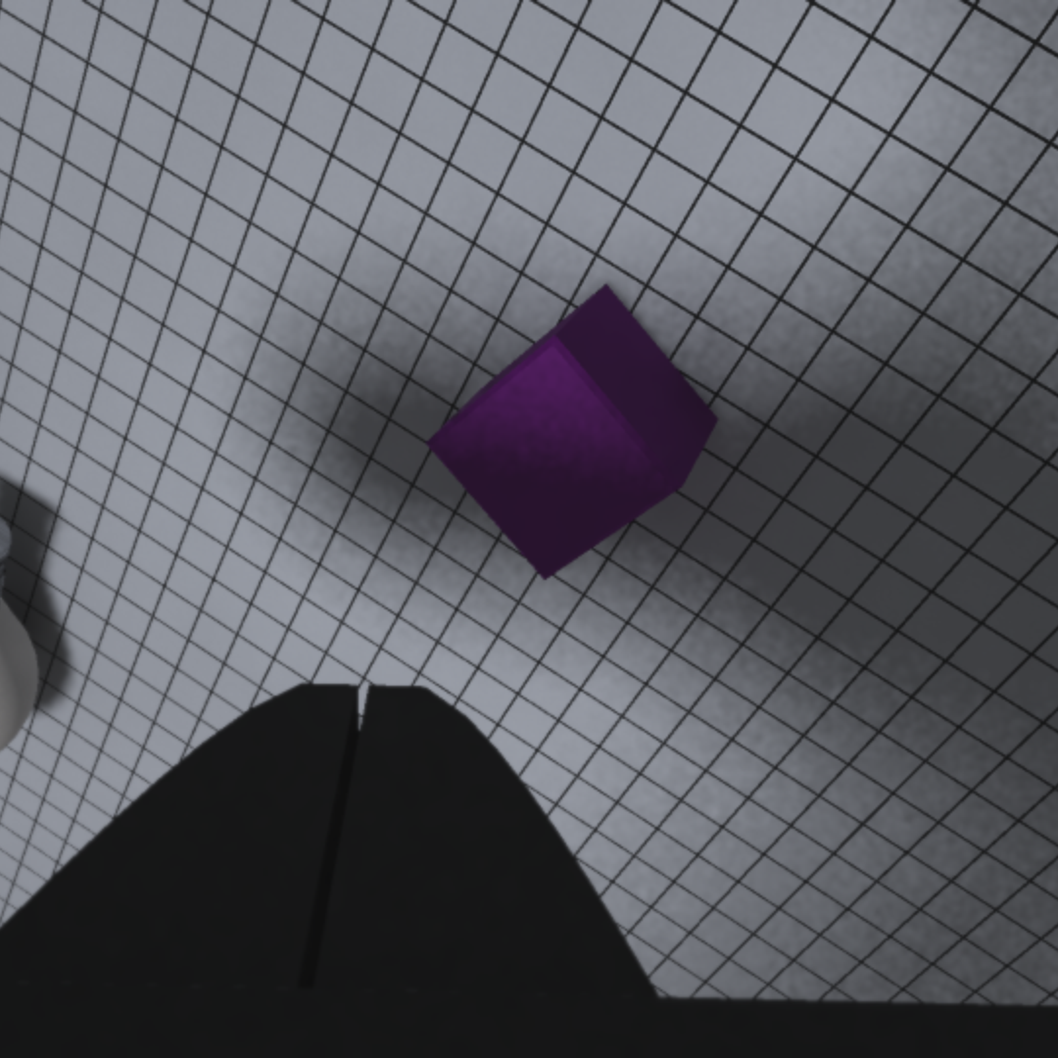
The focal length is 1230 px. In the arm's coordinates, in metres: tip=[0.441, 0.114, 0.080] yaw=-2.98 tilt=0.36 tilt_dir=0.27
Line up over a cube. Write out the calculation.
Cube: at (577, 435)
Spot straight below the gripper: (525, 528)
Gap right in the picture ≈ 0.007 m
Gap up in the picture ≈ 0.015 m
Picture right, in the arm's axes = (cos(yaw), sin(yaw)) = (cos(-2.98), sin(-2.98)) = (-0.987, -0.161)
Picture up, in the arm's axes = (-sin(yaw), cos(yaw)) = (0.161, -0.987)
Move = gap right * picture right + gap up * picture up = 0.007 * (-0.987, -0.161) + 0.015 * (0.161, -0.987) = (-0.004, -0.016) m
New position = tip + move = (0.441, 0.114) + (-0.004, -0.016) = (0.437, 0.098) m
Length of the move = sqrt((-0.004)^2 + (-0.016)^2) = 0.016 m
Lined up already (within 0.02 m)? 0.016 < 0.02, so yes
